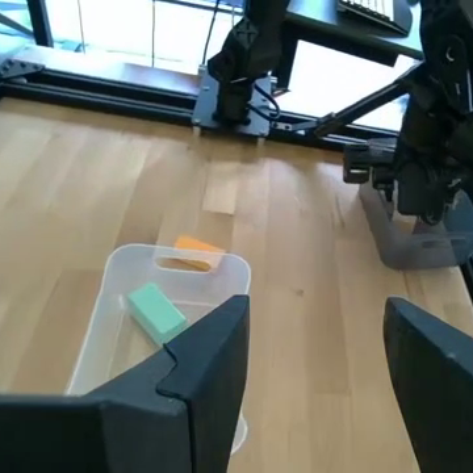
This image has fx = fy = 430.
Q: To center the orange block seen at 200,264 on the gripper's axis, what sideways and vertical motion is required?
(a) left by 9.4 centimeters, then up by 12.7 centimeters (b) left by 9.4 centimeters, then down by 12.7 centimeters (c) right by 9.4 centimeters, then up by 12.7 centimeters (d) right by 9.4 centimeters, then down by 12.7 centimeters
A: b
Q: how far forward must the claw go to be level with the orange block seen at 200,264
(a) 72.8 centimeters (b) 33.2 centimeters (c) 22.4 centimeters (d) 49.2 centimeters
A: b
